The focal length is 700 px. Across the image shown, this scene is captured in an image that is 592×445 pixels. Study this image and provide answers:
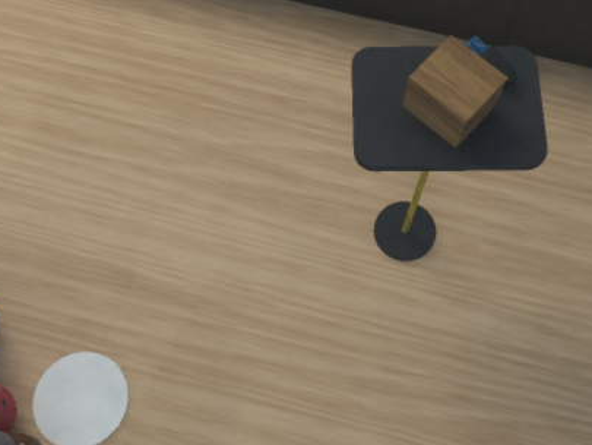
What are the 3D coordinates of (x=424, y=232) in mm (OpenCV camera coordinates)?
(153, 11, 817)

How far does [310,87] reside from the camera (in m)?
0.896

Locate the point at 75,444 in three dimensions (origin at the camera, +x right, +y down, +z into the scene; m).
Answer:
(-0.235, 0.237, 0.759)

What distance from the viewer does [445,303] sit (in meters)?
0.796

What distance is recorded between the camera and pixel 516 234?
0.820m

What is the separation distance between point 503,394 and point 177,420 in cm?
35.9

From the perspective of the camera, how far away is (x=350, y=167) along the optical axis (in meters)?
0.857

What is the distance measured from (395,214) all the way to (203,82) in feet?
0.989

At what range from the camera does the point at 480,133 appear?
524mm

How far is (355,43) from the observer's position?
3.001 feet

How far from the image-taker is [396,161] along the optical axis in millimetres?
519

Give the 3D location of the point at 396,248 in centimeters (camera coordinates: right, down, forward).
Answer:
(11.9, 3.0, 81.2)

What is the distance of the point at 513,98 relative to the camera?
0.532 meters

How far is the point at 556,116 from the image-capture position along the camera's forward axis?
869 mm
